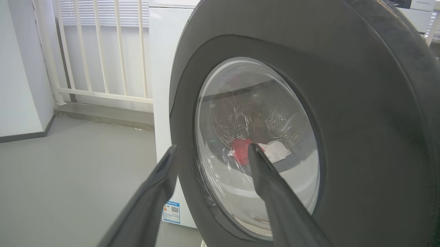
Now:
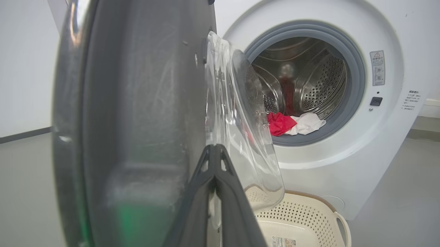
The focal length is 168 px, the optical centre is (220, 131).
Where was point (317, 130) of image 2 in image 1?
[283, 159]
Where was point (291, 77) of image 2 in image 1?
[259, 104]
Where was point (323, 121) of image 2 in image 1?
[289, 151]
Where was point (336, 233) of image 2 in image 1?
out of view
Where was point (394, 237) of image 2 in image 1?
out of view
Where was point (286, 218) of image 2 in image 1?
out of view
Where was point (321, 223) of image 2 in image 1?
out of view
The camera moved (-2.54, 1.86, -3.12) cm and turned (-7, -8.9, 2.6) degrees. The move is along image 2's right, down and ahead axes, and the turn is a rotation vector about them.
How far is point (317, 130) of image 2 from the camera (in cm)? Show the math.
Match in image 1: (283, 159)
Lens distortion: small
Without the rotation = (283, 159) rotated by (7, 8.9, -2.6) degrees = (315, 136)
Shift in y = 136 - 130 = 6 px, too small to triangulate
Estimated depth ≈ 49.6 cm
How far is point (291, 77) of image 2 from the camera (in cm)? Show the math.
Match in image 1: (259, 104)
Lens distortion: small
Without the rotation = (259, 104) rotated by (7, 8.9, -2.6) degrees = (288, 78)
Shift in x = 288 - 291 = -3 px, too small to triangulate
Estimated depth ≈ 75.3 cm
